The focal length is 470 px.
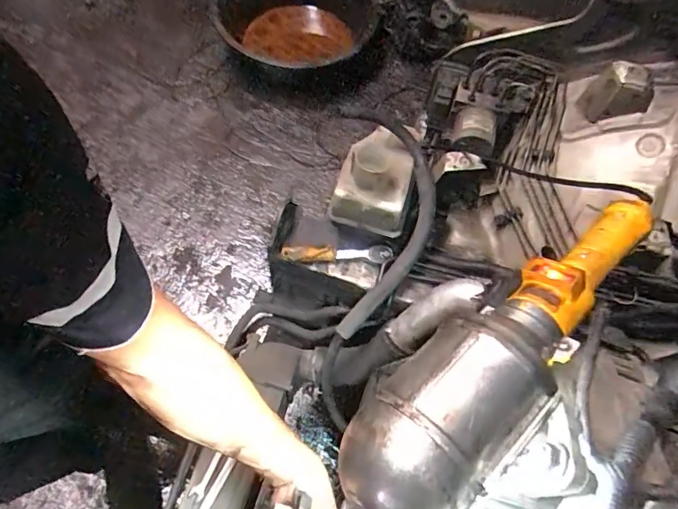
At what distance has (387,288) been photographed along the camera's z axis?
73.0 cm

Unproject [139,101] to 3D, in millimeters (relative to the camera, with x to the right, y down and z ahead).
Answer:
(-679, -521, 1592)

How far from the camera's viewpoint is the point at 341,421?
820 millimetres

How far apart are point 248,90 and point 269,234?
20.76 inches

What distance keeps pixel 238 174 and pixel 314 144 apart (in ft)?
0.87

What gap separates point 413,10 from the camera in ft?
4.73

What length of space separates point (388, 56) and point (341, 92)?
18.2cm

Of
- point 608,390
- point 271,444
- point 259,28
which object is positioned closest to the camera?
point 608,390

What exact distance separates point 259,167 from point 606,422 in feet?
4.39

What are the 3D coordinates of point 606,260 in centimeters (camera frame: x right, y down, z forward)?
(18.7, 0.4, 32.7)

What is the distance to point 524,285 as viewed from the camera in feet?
1.03

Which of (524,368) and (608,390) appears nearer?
(524,368)

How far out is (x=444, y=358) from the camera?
0.864 ft

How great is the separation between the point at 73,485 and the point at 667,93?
1441 mm

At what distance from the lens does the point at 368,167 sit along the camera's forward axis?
65.7 centimetres

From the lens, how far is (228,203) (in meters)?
1.47

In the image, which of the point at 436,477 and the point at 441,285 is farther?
the point at 441,285

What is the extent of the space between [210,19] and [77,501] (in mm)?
1484

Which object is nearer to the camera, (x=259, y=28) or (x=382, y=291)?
(x=382, y=291)

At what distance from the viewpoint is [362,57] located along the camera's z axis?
1.48m

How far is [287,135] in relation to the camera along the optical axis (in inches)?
60.30

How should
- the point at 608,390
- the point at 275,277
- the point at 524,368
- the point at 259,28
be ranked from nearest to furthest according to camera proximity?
1. the point at 524,368
2. the point at 608,390
3. the point at 275,277
4. the point at 259,28

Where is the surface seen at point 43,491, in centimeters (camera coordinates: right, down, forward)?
(-70.4, 56.6, 111.6)
